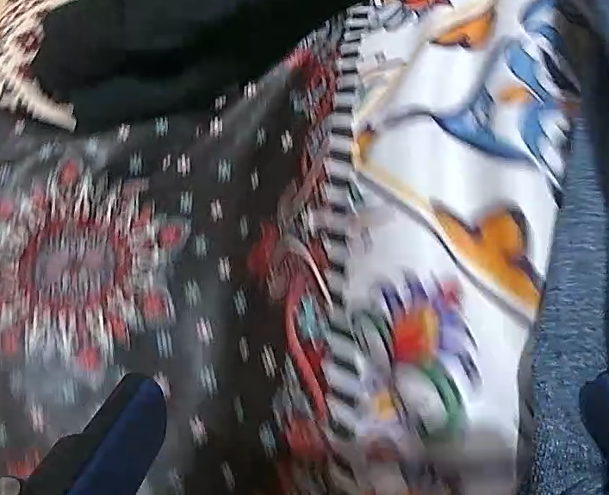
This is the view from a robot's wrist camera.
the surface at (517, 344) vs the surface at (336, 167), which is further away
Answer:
The surface at (336, 167).
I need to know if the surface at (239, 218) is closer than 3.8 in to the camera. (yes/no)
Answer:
No.
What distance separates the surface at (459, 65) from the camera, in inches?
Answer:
Approx. 6.4 in.
